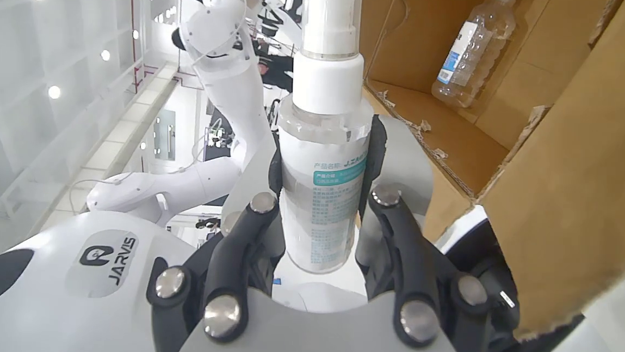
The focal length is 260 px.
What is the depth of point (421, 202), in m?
0.091
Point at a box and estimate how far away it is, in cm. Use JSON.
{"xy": [569, 146], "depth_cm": 13.2}
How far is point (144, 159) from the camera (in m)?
6.796
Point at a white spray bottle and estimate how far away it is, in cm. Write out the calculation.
Pixel: (326, 120)
Endpoints: (279, 110), (371, 124)
Span in pixels = √((371 − 279)² + (124 − 110)²) = 93 px
Physical span ≈ 3.6 cm
Distance = focal length × physical span / span in pixels = 260 × 3.6 / 93 = 10.1 cm
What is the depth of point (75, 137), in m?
4.989
